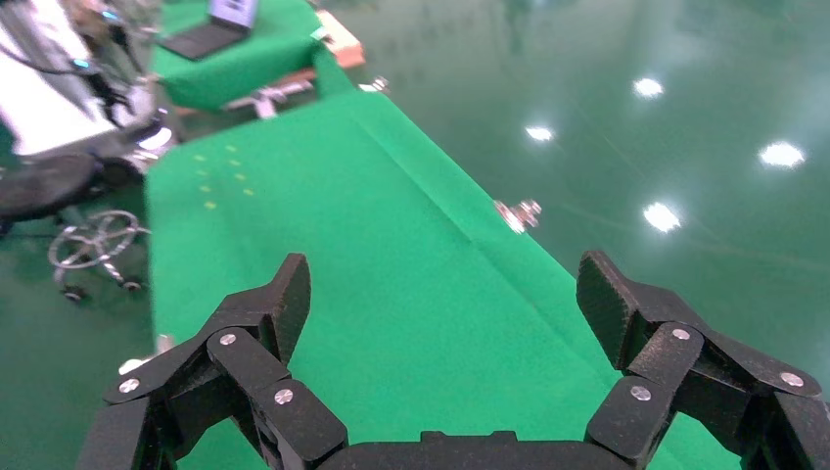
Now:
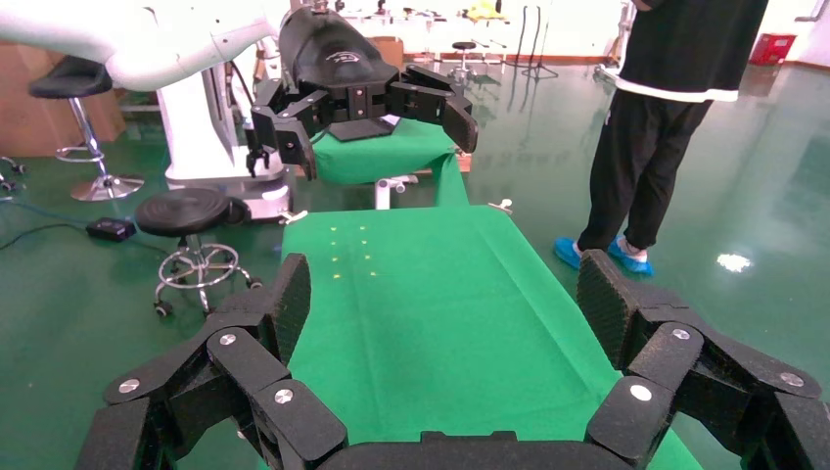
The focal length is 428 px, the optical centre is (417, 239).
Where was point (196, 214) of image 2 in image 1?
[60, 186]
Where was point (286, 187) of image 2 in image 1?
[166, 129]
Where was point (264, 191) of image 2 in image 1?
[141, 140]
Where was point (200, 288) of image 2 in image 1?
[104, 261]
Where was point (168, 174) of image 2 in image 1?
[17, 151]
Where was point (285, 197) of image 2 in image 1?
[169, 141]
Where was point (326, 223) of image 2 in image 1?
[191, 153]
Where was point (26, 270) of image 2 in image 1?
out of view
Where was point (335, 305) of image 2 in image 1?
[214, 235]
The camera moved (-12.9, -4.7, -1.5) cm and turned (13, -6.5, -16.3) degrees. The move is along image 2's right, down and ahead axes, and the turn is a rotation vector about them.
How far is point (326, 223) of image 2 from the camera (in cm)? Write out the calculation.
Match in image 1: (191, 153)
Lens distortion: small
Without the rotation = (191, 153) rotated by (-13, 6.5, 16.3) degrees = (272, 203)
Shift in x = 272 − 326 = -54 px
Pixels from centre = 272 − 417 = -145 px
Depth = (focal length × move right − pixels from centre × move ahead) / shift = (428 × (-12.9) − (-145) × (-1.5)) / (-54) = (-5521.2 − 217.5) / (-54) = -5738.7 / (-54) = 106.3 cm
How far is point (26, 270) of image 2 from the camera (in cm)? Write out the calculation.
Match in image 1: out of view, so can't triangulate
Estimated depth ≈ 173.8 cm
